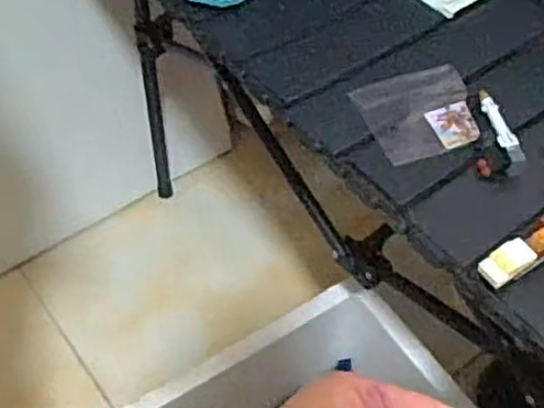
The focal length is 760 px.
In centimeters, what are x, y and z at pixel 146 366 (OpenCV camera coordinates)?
(-14.9, 19.5, 92.7)

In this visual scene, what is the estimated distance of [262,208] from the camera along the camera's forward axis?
108.0 cm

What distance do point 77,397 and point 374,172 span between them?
1.869 ft

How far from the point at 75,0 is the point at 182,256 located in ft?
1.163

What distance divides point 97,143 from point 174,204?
0.136 metres

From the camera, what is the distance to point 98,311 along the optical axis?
38.97 inches

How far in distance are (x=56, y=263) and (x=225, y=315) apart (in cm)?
26.8

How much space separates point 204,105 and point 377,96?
0.595m

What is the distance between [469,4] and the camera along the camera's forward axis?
60.4 centimetres

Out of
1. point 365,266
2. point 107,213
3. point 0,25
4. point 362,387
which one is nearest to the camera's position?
point 362,387

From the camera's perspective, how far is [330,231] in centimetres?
69.2

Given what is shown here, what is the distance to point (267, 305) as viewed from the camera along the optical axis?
0.963 metres

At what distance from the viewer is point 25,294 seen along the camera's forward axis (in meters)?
1.031

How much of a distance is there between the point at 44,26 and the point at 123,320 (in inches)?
14.92

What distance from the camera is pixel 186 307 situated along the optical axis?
97.2cm

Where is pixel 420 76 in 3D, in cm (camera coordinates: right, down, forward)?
(11.1, -9.6, 55.7)

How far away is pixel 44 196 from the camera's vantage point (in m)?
1.063

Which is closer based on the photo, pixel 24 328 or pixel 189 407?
pixel 189 407

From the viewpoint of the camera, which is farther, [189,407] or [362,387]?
[189,407]

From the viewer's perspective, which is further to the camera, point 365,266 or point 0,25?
point 0,25

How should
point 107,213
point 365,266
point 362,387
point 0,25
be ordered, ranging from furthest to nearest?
point 107,213
point 0,25
point 365,266
point 362,387

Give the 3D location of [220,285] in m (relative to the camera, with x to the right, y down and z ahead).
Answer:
(-0.066, 0.105, 0.985)

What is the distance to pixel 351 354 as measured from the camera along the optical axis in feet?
2.873
